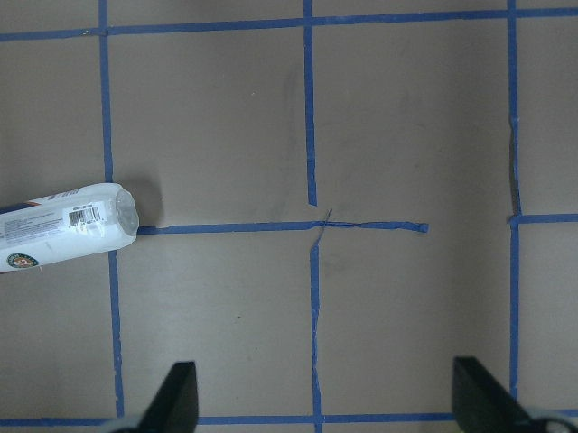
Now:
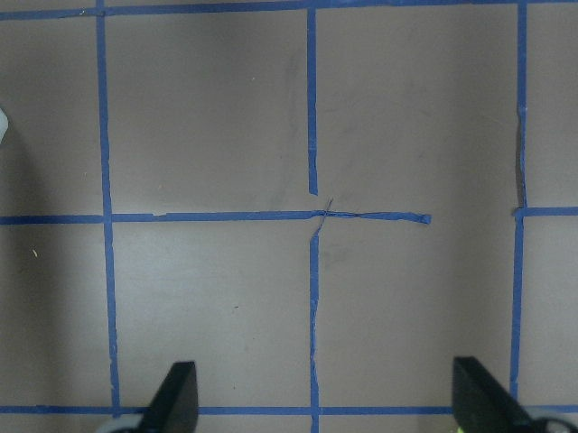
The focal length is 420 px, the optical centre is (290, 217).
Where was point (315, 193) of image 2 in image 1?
[314, 204]
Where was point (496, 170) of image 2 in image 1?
[490, 179]
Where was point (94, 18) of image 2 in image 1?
[97, 38]
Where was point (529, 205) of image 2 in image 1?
[524, 212]
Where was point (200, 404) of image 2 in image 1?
[203, 413]
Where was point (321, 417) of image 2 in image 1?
[323, 425]
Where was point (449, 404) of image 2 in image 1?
[450, 410]
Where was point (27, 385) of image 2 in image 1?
[32, 398]
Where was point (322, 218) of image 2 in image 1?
[322, 229]
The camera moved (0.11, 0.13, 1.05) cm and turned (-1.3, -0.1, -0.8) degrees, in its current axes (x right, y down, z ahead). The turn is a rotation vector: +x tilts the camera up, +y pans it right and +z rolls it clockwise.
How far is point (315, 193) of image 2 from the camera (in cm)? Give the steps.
In image 1: (314, 204)
Lens distortion: small
Without the rotation = (314, 204) rotated by (1.3, 0.1, 0.8) degrees = (315, 195)
Parallax in y = 195 - 193 = 2 px, too small to triangulate
Estimated depth ≈ 48.7 cm
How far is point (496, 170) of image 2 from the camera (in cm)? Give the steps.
In image 1: (490, 179)
Lens distortion: small
Without the rotation = (490, 179) rotated by (1.3, 0.1, 0.8) degrees = (492, 172)
Parallax in x = 492 - 496 = -4 px, too small to triangulate
Estimated depth ≈ 48.0 cm
